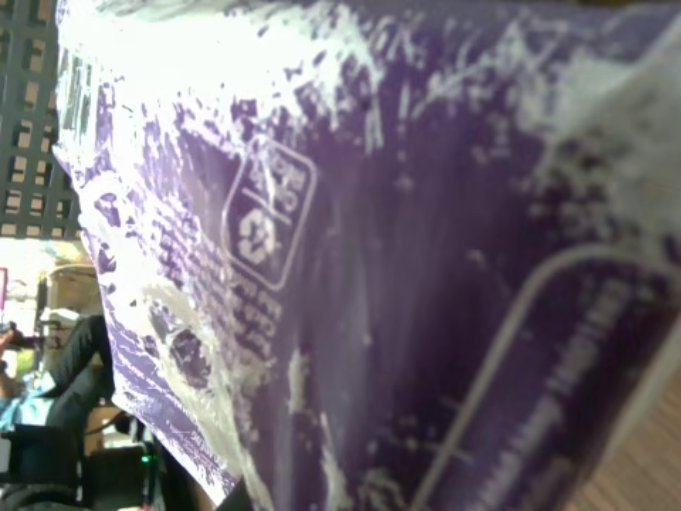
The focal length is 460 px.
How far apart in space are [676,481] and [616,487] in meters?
0.118

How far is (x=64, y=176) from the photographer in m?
0.461

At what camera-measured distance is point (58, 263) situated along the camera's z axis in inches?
95.53

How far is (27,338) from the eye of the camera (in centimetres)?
199.0

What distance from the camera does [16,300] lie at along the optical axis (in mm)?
2321

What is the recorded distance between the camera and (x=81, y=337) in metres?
1.781

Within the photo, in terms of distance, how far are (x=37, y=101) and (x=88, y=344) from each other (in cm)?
159.9

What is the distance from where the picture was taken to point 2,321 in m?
2.312

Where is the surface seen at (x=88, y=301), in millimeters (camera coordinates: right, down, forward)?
(-1256, 230, 2274)

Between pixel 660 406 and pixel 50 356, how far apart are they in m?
2.244

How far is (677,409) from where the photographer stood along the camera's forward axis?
0.148 meters

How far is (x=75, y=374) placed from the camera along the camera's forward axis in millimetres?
1778

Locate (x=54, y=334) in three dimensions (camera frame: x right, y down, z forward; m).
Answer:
(-1.271, 0.350, 2.023)

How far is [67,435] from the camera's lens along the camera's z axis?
44.9 centimetres

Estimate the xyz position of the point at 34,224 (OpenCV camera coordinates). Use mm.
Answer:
(-319, -32, 474)
